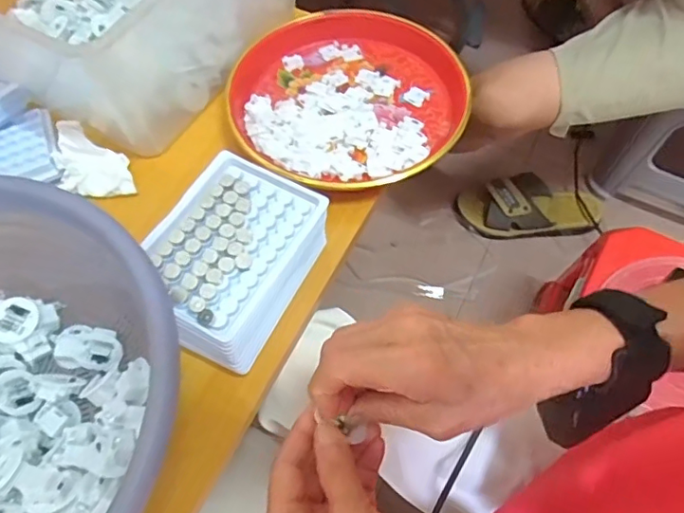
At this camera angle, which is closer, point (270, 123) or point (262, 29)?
point (270, 123)

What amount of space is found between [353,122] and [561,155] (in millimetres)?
719

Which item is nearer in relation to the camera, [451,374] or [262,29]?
[451,374]

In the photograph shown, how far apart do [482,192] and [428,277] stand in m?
0.194

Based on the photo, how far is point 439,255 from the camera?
3.330ft

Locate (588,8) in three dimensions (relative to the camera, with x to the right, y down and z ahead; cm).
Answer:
(49.6, -49.9, 111.0)

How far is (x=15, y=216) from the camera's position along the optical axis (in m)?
0.373

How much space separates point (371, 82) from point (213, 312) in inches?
11.78

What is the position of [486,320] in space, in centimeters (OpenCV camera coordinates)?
(24.7, 11.0, 93.4)

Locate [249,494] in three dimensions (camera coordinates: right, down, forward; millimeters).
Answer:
(-71, 185, 427)

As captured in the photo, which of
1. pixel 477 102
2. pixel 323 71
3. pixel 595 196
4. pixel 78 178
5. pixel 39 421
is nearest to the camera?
pixel 39 421

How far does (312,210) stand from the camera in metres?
0.412

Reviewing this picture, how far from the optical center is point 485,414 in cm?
28.1

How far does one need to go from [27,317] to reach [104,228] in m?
0.113

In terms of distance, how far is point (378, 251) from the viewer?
1.023 meters

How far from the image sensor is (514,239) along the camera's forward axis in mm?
1017

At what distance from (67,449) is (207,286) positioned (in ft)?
0.440

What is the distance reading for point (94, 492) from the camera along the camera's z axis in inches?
13.04

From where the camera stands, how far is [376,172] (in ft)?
1.603

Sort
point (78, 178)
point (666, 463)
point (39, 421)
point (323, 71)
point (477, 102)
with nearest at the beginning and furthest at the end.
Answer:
point (666, 463) → point (39, 421) → point (78, 178) → point (323, 71) → point (477, 102)

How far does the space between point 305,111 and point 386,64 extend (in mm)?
111

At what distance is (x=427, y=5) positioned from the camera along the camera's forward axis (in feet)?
3.951
